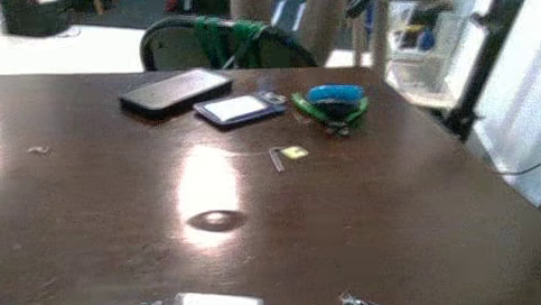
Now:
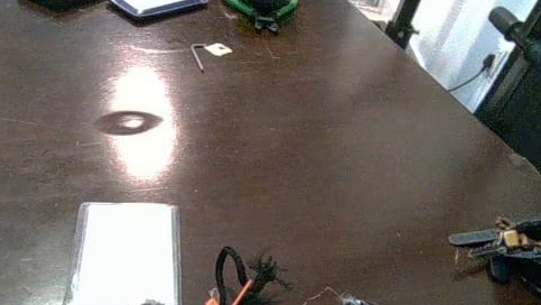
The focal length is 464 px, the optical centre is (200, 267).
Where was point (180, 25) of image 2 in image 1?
[260, 130]
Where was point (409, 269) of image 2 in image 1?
out of view
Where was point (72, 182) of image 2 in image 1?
[168, 274]
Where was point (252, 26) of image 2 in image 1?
[324, 130]
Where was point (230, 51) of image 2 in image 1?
[305, 153]
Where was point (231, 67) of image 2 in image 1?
[306, 168]
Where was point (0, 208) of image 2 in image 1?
[108, 296]
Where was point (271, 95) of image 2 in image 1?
[345, 195]
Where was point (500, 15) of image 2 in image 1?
out of view
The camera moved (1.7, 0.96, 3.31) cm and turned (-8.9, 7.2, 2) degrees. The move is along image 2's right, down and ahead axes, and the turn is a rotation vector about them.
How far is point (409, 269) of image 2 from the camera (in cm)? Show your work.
Match in image 1: out of view, so can't triangulate
Estimated depth ≈ 27.5 cm
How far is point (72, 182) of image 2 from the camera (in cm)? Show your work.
Match in image 1: (168, 274)
Lens distortion: small
Corrected for the turn = (168, 274) rotated by (8.9, -7.2, -2) degrees = (107, 203)
Disparity in x = 107 − 72 = 35 px
Pixels from centre = 107 − 200 = -93 px
Depth = (focal length × move right − pixels from centre × move ahead) ÷ disparity = (464 × 1.7 − (-93) × 3.31) ÷ 35 = (788.8 − (-307.83)) ÷ 35 = 1096.63 ÷ 35 = 31.3 cm
